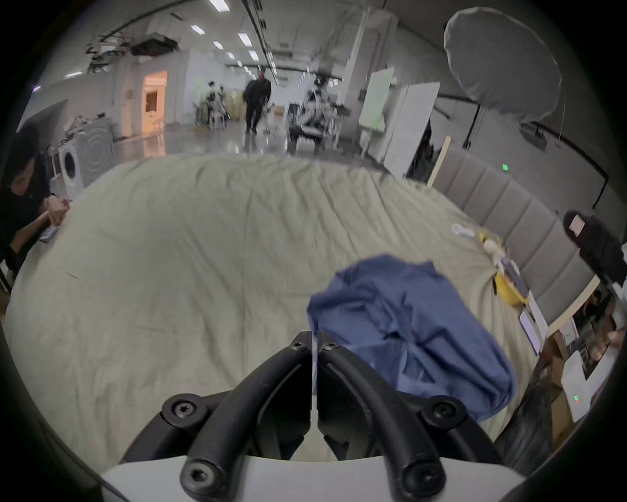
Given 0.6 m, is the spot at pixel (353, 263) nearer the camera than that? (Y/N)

Y

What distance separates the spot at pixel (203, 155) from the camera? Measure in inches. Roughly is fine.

27 in

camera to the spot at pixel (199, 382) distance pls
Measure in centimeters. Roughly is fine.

14 cm

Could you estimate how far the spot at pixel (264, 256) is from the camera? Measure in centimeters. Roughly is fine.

30 cm

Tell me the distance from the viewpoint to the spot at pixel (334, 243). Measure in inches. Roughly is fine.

14 in

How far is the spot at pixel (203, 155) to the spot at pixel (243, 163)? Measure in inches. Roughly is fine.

10 in

